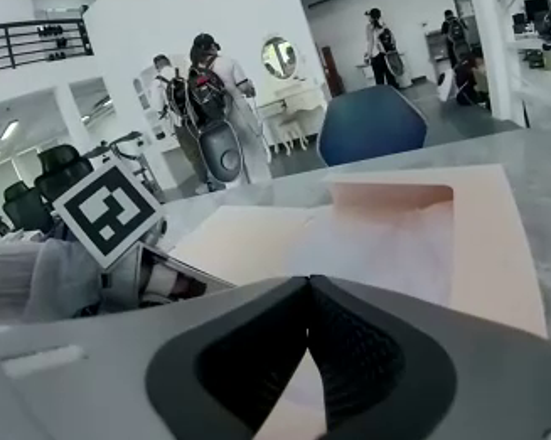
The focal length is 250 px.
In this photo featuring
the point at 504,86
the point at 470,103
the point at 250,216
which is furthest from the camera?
the point at 470,103

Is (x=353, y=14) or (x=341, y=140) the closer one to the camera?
(x=341, y=140)

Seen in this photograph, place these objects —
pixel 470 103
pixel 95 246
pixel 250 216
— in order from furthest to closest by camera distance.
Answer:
pixel 470 103, pixel 250 216, pixel 95 246

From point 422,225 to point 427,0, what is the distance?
556.2 cm

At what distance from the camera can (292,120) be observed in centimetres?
306.2

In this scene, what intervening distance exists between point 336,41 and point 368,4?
3.230 feet

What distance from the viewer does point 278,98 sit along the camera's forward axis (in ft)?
9.604

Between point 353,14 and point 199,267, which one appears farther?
point 353,14

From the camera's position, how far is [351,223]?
34.5 cm

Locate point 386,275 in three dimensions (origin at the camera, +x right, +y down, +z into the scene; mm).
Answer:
(109, 59, 244)

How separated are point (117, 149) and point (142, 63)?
152.0cm

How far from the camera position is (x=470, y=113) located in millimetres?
2192

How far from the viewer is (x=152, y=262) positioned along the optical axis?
0.680ft

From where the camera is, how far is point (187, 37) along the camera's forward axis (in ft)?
10.025

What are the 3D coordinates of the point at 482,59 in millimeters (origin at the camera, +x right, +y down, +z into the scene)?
(2203, -1603, 1799)

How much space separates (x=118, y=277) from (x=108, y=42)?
543.8cm

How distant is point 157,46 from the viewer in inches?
128.91

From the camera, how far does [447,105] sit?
2688mm

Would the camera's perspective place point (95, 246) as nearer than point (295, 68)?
Yes

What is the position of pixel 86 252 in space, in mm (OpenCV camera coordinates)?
(-141, 30, 178)

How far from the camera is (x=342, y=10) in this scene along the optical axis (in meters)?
3.708

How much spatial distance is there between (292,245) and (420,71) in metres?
5.399

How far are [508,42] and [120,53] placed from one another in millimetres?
5477
